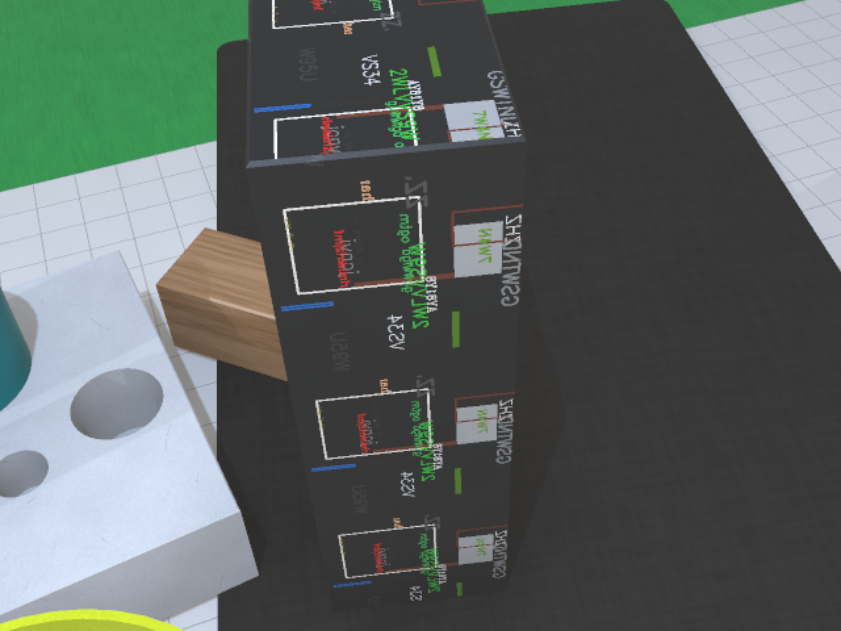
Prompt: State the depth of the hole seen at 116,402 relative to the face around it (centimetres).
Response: Approx. 3 cm

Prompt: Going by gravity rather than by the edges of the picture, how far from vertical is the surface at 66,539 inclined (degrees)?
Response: Approx. 90°

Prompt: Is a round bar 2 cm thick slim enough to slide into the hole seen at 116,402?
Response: Yes

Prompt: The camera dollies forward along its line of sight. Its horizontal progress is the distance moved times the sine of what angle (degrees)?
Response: Approx. 45°

